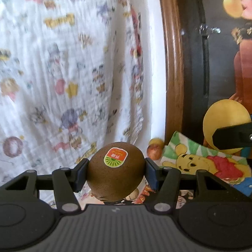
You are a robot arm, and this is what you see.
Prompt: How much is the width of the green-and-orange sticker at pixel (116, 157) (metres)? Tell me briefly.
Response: 0.016 m or so.

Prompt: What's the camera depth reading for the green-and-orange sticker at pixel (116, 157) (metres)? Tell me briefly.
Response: 0.129 m.

